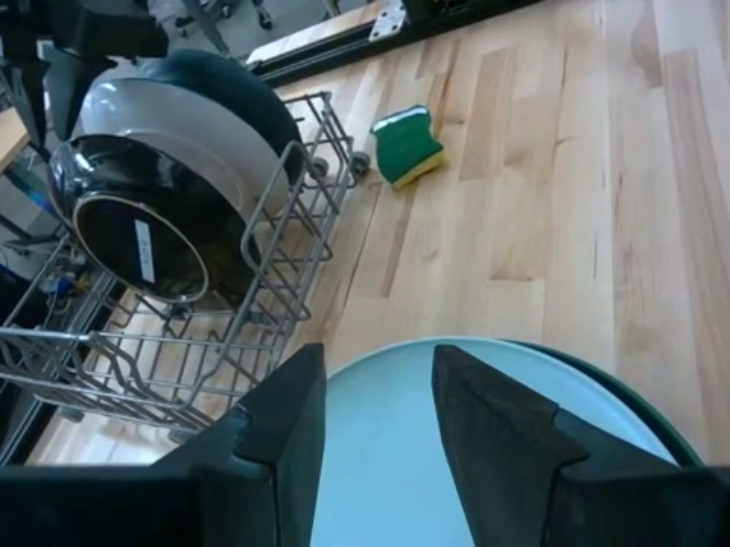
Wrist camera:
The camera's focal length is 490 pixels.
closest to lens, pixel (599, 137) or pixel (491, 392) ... pixel (491, 392)
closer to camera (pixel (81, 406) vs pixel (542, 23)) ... pixel (81, 406)
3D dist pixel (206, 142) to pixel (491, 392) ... 38.8 cm
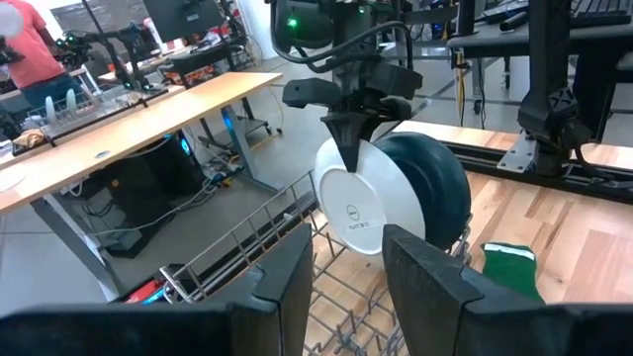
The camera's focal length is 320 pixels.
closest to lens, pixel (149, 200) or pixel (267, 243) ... pixel (267, 243)
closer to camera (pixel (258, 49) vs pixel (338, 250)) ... pixel (338, 250)
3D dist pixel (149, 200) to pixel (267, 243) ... 200.5 cm
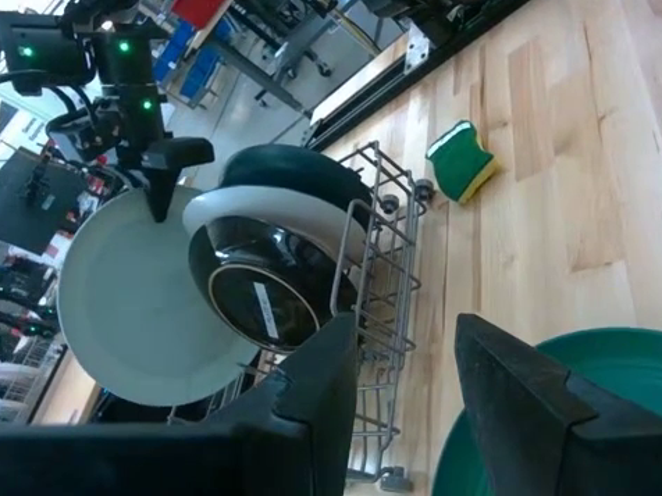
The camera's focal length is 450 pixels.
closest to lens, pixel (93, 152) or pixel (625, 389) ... pixel (625, 389)
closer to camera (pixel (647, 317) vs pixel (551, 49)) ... pixel (647, 317)
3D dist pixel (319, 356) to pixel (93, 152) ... 47.6 cm
